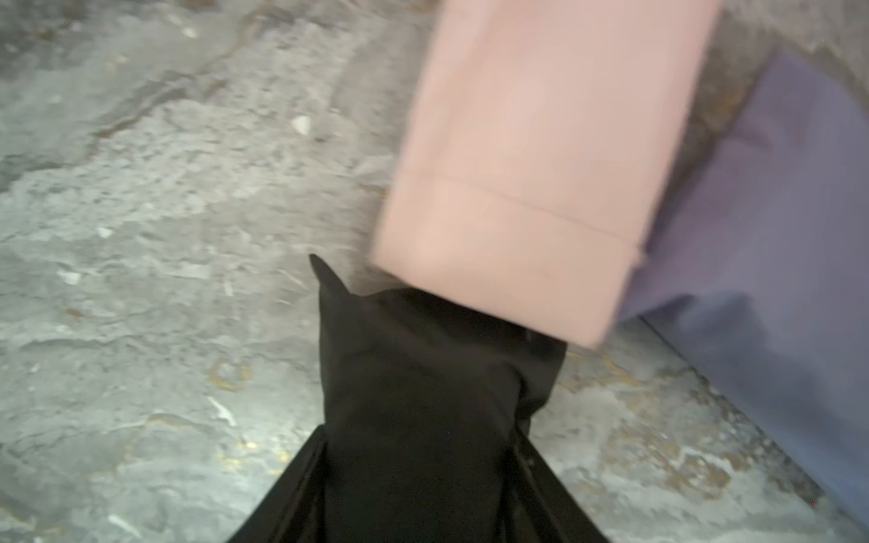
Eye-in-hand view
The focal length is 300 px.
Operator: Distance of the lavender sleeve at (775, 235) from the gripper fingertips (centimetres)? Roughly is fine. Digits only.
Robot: 11
